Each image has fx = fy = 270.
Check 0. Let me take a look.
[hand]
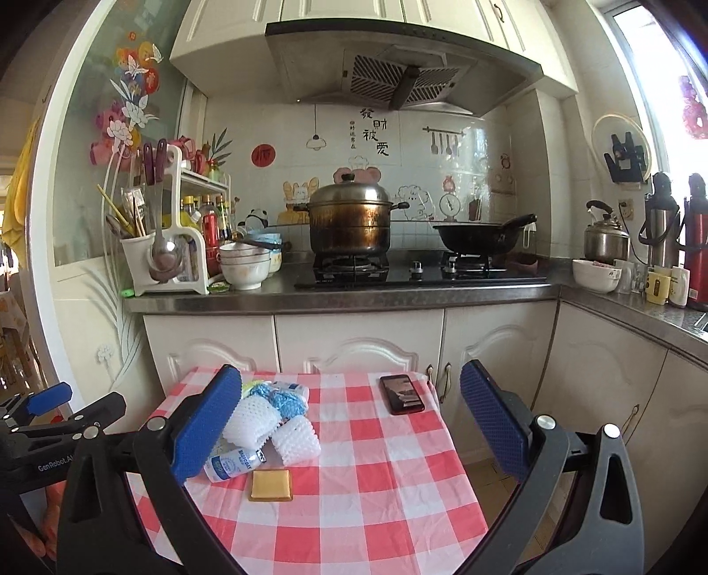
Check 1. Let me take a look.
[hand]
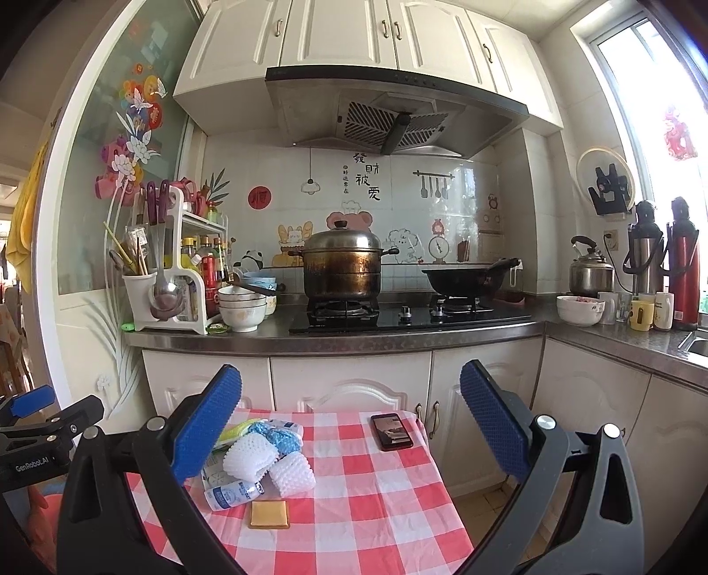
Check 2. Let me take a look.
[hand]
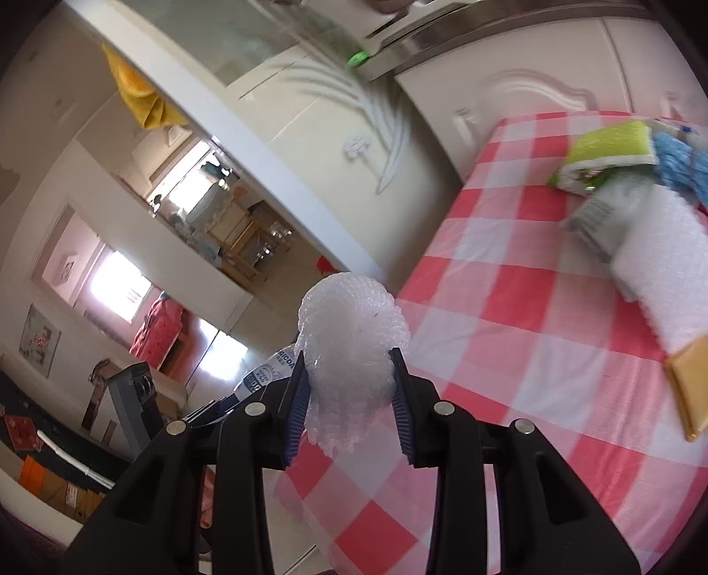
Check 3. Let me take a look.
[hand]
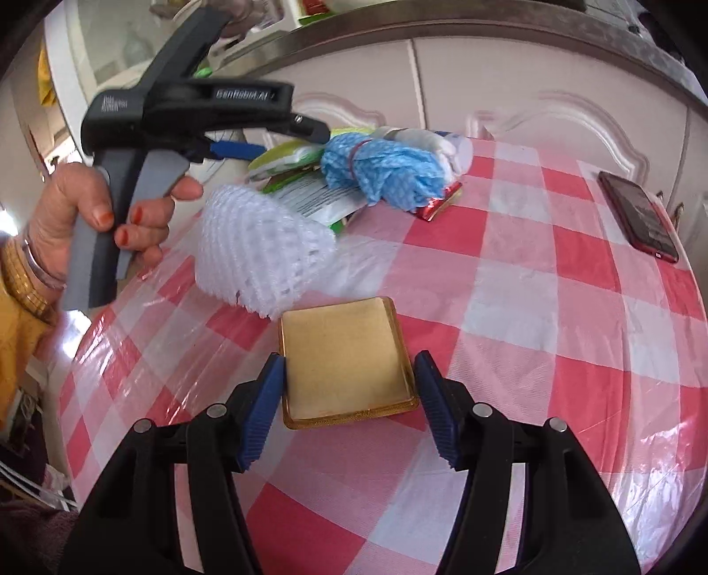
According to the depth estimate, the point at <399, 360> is 0.116 m from the camera.
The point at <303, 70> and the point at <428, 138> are 0.338 m apart.
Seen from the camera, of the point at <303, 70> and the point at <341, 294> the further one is the point at <303, 70>.
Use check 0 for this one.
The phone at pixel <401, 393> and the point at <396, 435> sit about 0.123 m from each other.
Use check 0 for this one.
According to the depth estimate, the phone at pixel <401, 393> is 0.535 m from the camera.
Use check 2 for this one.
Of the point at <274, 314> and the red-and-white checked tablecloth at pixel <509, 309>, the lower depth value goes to the red-and-white checked tablecloth at pixel <509, 309>.
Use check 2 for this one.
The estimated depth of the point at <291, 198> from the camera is 0.404 m.
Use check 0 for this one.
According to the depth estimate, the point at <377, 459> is 0.367 m from the camera.
